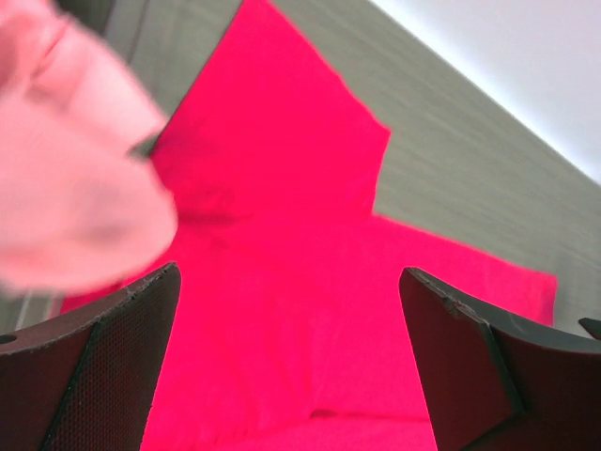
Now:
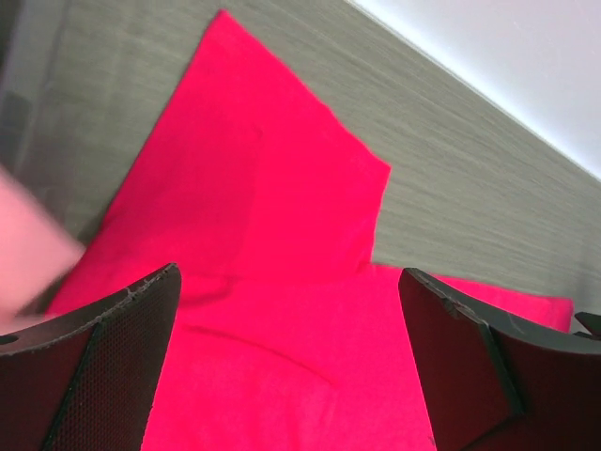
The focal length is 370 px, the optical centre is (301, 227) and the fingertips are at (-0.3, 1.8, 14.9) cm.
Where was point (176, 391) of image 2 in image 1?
[208, 298]
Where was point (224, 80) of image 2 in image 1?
[254, 44]
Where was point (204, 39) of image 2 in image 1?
[240, 9]
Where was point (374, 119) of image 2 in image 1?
[377, 90]
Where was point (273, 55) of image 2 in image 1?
[294, 28]
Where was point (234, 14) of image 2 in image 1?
out of view
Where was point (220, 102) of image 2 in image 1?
[250, 62]
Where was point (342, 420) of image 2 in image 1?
[346, 346]
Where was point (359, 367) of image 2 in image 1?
[361, 302]
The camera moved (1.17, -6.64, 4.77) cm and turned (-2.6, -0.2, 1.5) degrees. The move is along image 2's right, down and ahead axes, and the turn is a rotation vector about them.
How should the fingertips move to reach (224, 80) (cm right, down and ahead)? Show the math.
In image 1: (254, 44)
Lens distortion: small
Corrected for the turn = (254, 44) rotated by (2.6, 0.2, -1.5) degrees = (249, 24)
Parallax in y = 24 − 80 = -56 px
Pixels from centre = 24 − 227 = -203 px
Depth = (focal length × move down − pixels from centre × move ahead) ÷ parallax = (370 × (-6.64) − (-203) × 4.77) ÷ (-56) = (-2456.8 − (-968.31)) ÷ (-56) = -1488.49 ÷ (-56) = 26.6 cm
Right of the camera = (x − centre x) × depth ÷ focal length = (224 − 301) × 26.6 ÷ 370 = -5.5 cm
Down from the camera = (y − centre y) × depth ÷ focal length = (80 − 227) × 26.6 ÷ 370 = -10.6 cm
From the fingertips = (right, down, depth) − fingertips = (-5.5, -10.6, 26.6) − (-0.3, 1.8, 14.9) = (-5.2, -12.4, 11.7) cm
Between the fingers? no
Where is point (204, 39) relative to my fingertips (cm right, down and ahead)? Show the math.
In image 1: (240, 9)
Lens distortion: small
Corrected for the turn = (240, 9) rotated by (2.6, 0.2, -1.5) degrees = (234, -12)
Parallax in y = -12 − 39 = -51 px
Pixels from centre = -12 − 227 = -239 px
Depth = (focal length × move down − pixels from centre × move ahead) ÷ parallax = (370 × (-6.64) − (-239) × 4.77) ÷ (-51) = (-2456.8 − (-1140.03)) ÷ (-51) = -1316.77 ÷ (-51) = 25.8 cm
Right of the camera ≈ -6.9 cm
Down from the camera ≈ -13.2 cm
From the fingertips = (right, down, depth) − fingertips = (-6.9, -13.2, 25.8) − (-0.3, 1.8, 14.9) = (-6.6, -15.0, 10.9) cm
Between the fingers? no
